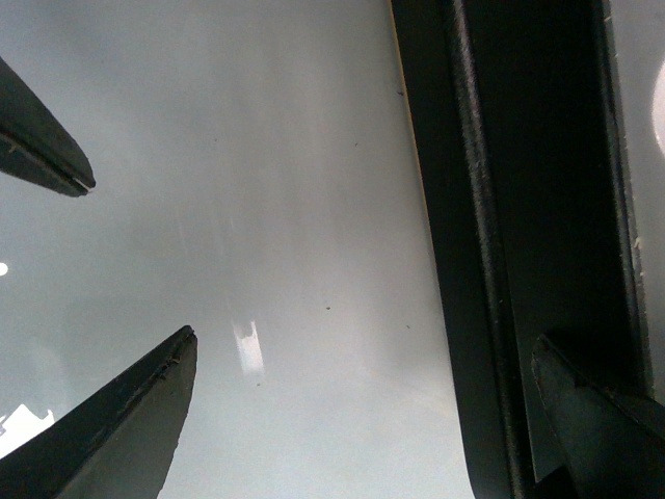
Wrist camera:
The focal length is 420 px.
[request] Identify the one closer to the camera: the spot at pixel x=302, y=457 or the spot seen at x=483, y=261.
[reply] The spot seen at x=483, y=261, by the look of it.
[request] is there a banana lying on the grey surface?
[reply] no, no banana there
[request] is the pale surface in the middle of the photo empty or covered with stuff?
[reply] empty
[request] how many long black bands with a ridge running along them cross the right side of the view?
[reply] there's one.
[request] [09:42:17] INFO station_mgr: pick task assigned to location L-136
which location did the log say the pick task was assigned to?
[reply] location L-136
